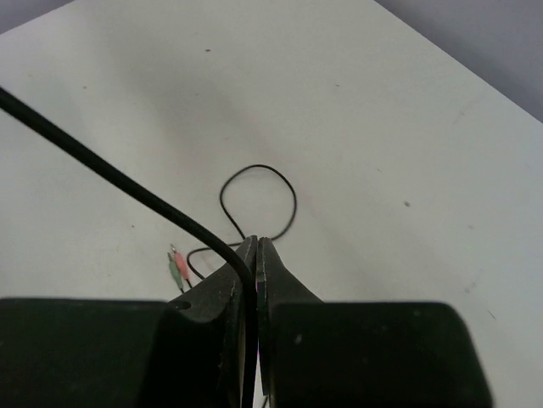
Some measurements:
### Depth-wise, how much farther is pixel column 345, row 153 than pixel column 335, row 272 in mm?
roughly 66 millimeters

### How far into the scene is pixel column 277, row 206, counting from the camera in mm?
roughly 413 millimeters

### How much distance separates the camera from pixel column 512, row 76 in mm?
roughly 438 millimeters

